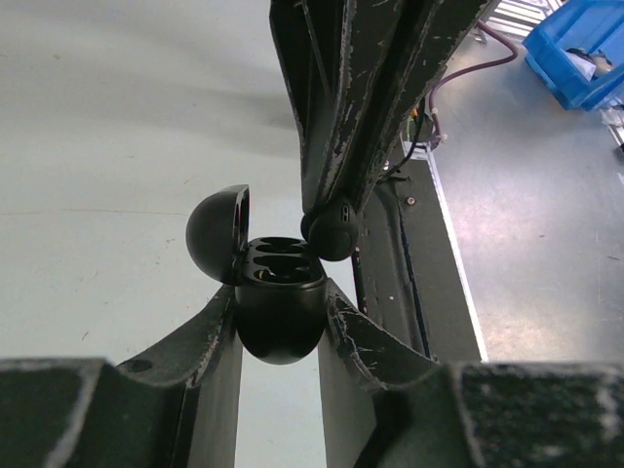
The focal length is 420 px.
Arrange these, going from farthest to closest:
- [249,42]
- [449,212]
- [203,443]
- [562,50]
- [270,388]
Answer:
[562,50], [249,42], [449,212], [270,388], [203,443]

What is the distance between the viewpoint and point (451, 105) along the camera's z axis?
2.067 ft

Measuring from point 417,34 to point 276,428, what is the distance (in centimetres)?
31.4

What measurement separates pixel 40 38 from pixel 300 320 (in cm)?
53.7

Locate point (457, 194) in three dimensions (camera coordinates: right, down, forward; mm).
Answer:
(182, -50, 537)

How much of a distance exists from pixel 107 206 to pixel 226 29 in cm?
32.4

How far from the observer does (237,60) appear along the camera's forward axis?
21.47 inches

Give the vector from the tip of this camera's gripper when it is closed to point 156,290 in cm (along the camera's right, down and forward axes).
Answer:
(-12.7, 3.0, 21.3)

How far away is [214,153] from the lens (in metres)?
0.457

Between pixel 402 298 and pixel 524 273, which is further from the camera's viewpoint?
pixel 524 273

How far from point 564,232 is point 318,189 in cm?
53.9

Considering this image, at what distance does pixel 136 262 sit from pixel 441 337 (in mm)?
300

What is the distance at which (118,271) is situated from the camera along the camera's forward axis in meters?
0.360

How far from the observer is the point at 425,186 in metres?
0.523

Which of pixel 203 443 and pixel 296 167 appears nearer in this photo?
pixel 203 443

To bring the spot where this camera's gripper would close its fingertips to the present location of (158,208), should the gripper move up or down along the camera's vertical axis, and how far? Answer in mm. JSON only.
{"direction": "up", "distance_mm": 45}

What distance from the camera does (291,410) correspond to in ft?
1.139

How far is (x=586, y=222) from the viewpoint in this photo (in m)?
0.585

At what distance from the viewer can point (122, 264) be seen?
364 millimetres

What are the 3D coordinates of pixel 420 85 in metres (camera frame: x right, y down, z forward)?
(0.030, -0.041, 0.118)

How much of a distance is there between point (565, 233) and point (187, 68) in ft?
1.727

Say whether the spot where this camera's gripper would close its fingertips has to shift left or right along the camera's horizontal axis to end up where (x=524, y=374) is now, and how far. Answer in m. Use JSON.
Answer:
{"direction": "right", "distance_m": 0.027}

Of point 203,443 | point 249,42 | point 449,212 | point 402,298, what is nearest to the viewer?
point 203,443

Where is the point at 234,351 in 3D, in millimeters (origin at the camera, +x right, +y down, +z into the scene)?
(-17, 26, 92)

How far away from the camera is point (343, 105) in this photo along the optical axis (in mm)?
117

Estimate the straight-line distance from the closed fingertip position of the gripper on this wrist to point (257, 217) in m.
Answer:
0.290

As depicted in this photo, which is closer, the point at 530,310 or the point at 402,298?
the point at 402,298
